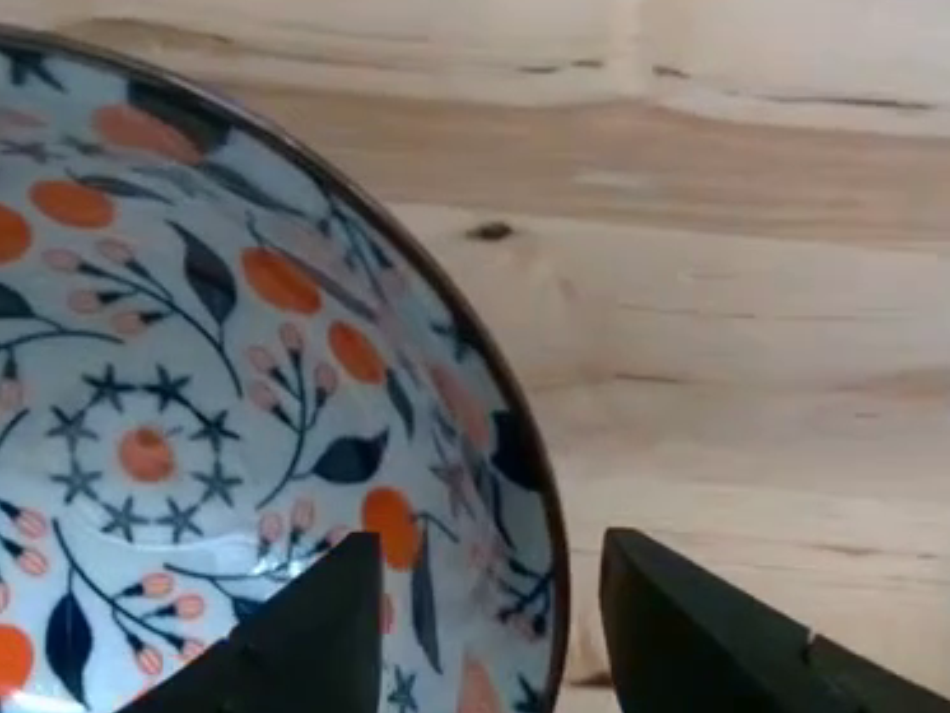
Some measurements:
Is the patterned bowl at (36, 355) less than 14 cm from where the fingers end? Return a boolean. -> True
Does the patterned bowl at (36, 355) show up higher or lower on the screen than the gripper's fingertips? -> Higher
